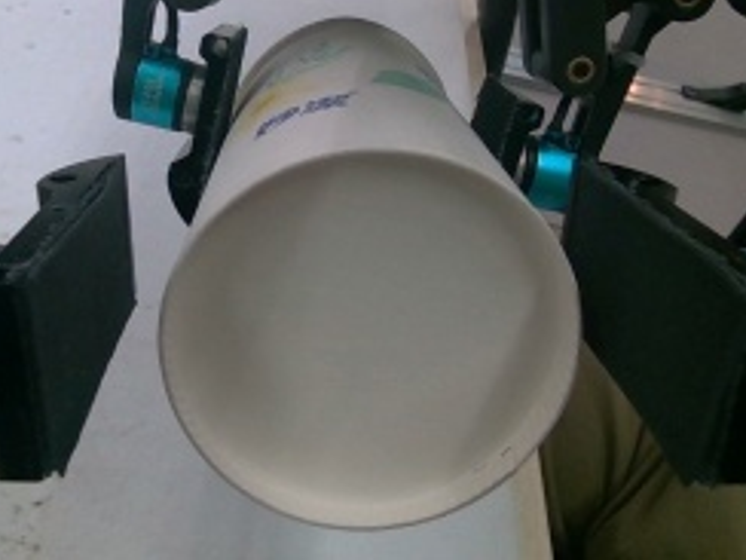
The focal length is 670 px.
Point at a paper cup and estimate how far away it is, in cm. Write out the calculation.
Location: (371, 319)
Opposite edges: (179, 418), (506, 176)
Apparent size = sqrt((506 - 179)^2 + (418 - 176)^2) = 407 px
Physical size ≈ 4.5 cm
Distance = focal length * physical size / apparent size = 670 * 4.5 / 407 = 7.4 cm
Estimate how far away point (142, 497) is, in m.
0.198
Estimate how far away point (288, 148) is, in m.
0.071
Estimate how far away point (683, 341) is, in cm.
8.0
